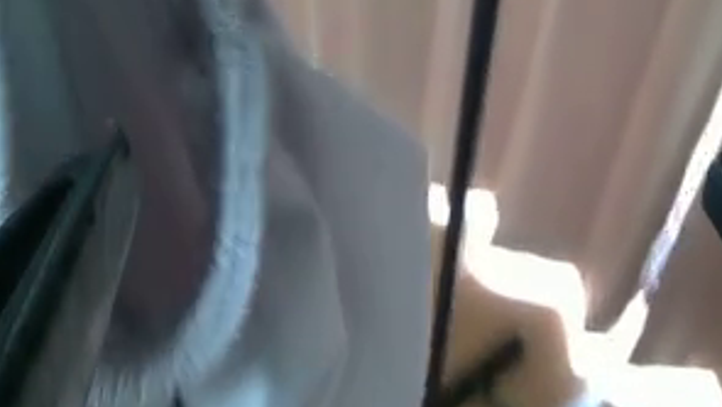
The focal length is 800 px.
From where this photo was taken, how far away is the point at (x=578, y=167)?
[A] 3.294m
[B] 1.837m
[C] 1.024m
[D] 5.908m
C
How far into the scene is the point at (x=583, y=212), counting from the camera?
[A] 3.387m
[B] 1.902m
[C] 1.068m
C
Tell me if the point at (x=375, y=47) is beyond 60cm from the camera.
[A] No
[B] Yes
B
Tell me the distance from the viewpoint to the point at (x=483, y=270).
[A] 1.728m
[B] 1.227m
B
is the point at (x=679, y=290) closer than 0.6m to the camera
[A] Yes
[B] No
B
